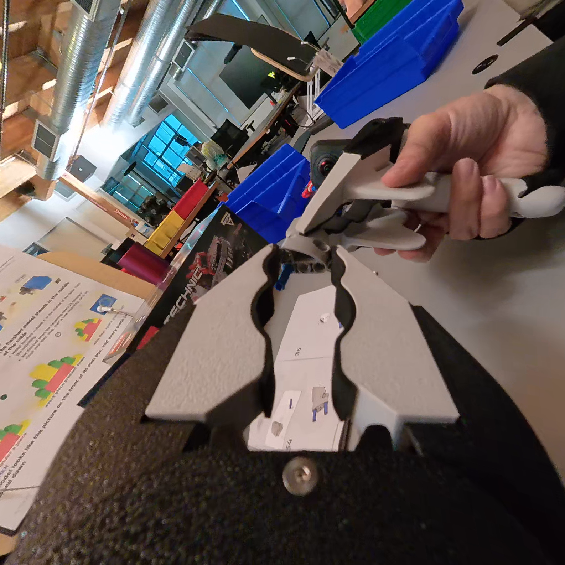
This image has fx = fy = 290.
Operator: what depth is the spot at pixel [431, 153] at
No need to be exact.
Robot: Estimated at 16 centimetres.
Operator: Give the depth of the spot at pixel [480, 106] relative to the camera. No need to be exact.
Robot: 17 centimetres.
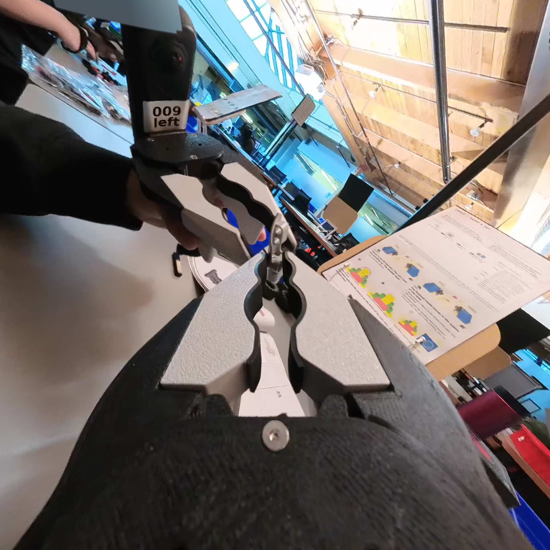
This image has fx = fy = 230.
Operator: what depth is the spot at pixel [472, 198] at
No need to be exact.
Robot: Estimated at 474 centimetres.
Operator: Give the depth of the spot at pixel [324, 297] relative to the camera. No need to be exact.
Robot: 10 centimetres.
